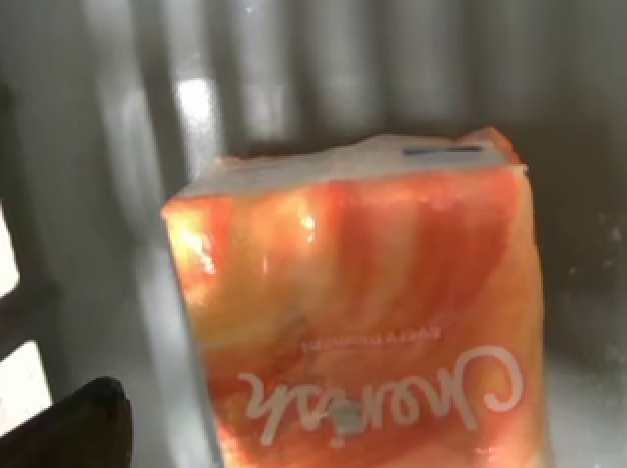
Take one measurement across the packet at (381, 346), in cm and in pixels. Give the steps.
True span ~ 4.7 cm
Opposite edges: (203, 359), (539, 335)
Span in the image = sqrt((539 - 203)**2 + (359 - 335)**2) = 337 px
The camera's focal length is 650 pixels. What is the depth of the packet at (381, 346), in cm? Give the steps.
Depth = focal length * true span / span in the image = 650 * 4.7 / 337 = 9.1 cm
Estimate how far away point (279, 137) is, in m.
0.115
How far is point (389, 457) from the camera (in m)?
0.093
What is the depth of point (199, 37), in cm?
11.2
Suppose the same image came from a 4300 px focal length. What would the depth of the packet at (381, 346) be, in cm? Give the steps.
Depth = focal length * true span / span in the image = 4300 * 4.7 / 337 = 60.0 cm
